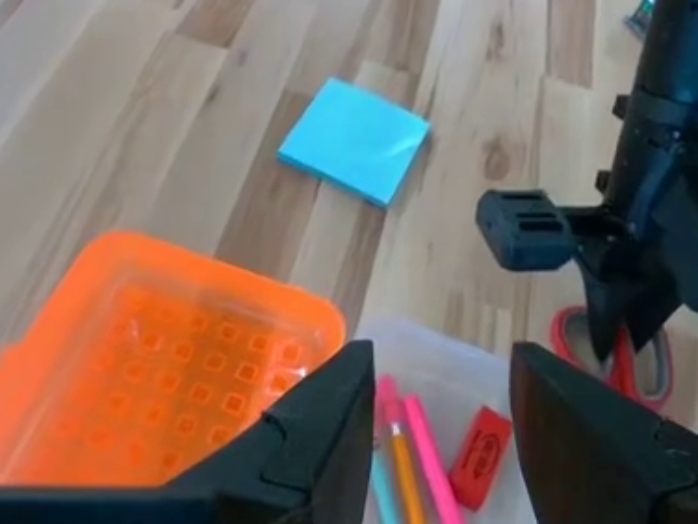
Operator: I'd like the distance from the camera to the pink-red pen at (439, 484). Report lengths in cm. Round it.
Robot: 29 centimetres or so.
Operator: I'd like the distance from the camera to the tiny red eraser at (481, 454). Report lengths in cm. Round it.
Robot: 30 centimetres or so.
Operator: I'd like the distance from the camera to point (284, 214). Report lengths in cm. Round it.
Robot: 37 centimetres or so.
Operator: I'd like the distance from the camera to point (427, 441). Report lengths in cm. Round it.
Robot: 30 centimetres or so.
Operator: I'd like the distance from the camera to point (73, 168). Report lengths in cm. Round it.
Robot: 36 centimetres or so.
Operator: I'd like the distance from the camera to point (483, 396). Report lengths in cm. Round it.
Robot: 32 centimetres or so.
